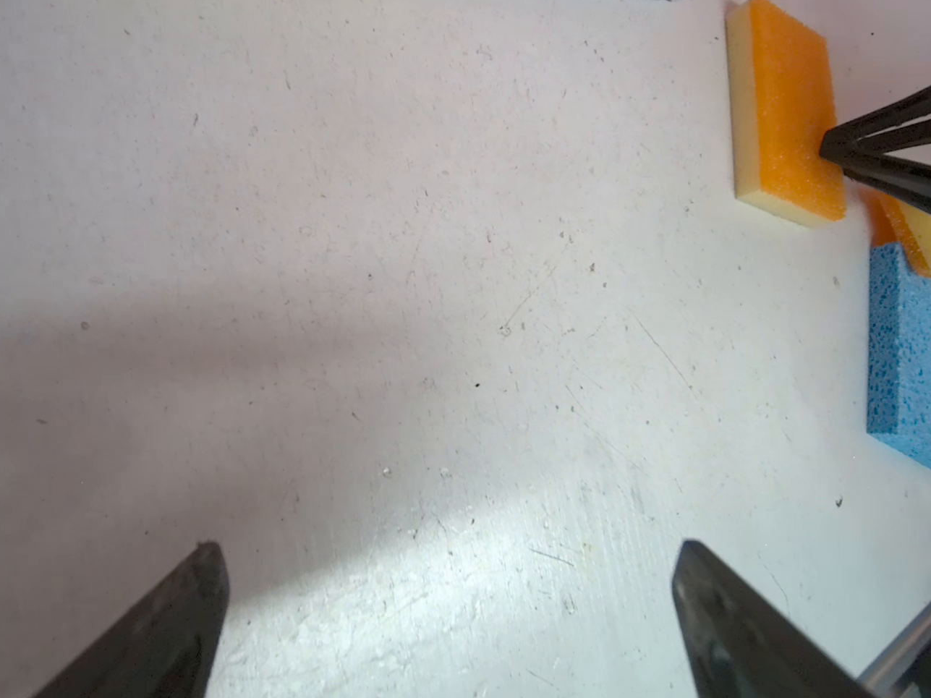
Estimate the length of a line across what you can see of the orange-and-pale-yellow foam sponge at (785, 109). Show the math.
Actual size ≈ 12.2 cm
Opposite edges: (779, 9), (792, 220)
Size in the image = √((792 − 779)² + (220 − 9)²) = 211 px
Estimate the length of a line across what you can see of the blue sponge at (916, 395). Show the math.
Actual size ≈ 11.0 cm
Opposite edges: (916, 275), (916, 461)
Size in the image = 461 − 275 = 186 px
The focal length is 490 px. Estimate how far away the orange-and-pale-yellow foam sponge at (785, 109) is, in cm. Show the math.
Depth = focal length × actual size / size in the image = 490 × 12.2 / 211 = 28.3 cm
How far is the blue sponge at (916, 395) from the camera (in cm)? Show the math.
Depth = focal length × actual size / size in the image = 490 × 11.0 / 186 = 29.0 cm
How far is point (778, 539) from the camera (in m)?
0.242
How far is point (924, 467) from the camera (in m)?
0.312
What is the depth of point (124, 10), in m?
0.155
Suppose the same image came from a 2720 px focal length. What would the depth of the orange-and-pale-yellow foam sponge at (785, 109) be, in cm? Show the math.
Depth = focal length × actual size / size in the image = 2720 × 12.2 / 211 = 157.3 cm
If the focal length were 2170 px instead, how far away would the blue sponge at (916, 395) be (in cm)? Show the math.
Depth = focal length × actual size / size in the image = 2170 × 11.0 / 186 = 128.3 cm
